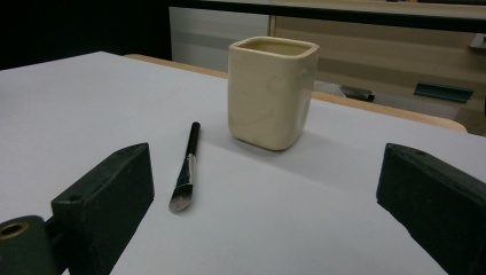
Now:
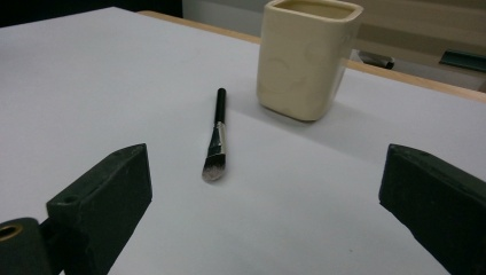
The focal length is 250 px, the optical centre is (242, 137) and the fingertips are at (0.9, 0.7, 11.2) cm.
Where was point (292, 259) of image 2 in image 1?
out of view
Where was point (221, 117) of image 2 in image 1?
[192, 149]
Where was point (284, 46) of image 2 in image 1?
[248, 81]
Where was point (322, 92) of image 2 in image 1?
[287, 121]
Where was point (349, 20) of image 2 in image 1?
[302, 56]
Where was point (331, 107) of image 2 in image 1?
[301, 136]
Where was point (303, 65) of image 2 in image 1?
[266, 98]
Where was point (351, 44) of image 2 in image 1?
[313, 77]
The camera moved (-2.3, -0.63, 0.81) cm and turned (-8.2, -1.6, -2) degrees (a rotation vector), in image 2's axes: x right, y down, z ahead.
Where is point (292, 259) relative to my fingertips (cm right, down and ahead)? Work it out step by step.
In image 1: out of view, so can't triangulate
Depth by eye ≈ 15.6 cm
Right of the camera = (x − centre x) × depth ÷ focal length = (292 − 242) × 15.6 ÷ 250 = 3.1 cm
Down from the camera = (y − centre y) × depth ÷ focal length = (259 − 137) × 15.6 ÷ 250 = 7.6 cm
From the fingertips = (right, down, depth) − fingertips = (3.1, 7.6, 15.6) − (0.9, 0.7, 11.2) = (2.2, 6.9, 4.4) cm
If I closed now, would that point be between the fingertips? no
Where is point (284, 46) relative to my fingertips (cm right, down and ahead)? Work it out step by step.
In image 1: (248, 81)
Lens distortion: small
Without the rotation = (248, 81) rotated by (8.2, 1.6, 2) degrees = (258, 42)
Shift in x = 258 − 284 = -26 px
Pixels from centre = 258 − 242 = 16 px
Depth = (focal length × move right − pixels from centre × move ahead) ÷ shift = (250 × (-2.3) − 16 × 0.81) ÷ (-26) = (-575 − 12.96) ÷ (-26) = -587.96 ÷ (-26) = 22.6 cm
Right of the camera = (x − centre x) × depth ÷ focal length = (284 − 242) × 22.6 ÷ 250 = 3.8 cm
Down from the camera = (y − centre y) × depth ÷ focal length = (46 − 137) × 22.6 ÷ 250 = -8.2 cm
From the fingertips = (right, down, depth) − fingertips = (3.8, -8.2, 22.6) − (0.9, 0.7, 11.2) = (2.9, -8.9, 11.4) cm
If I closed now, would that point be between the fingertips? no
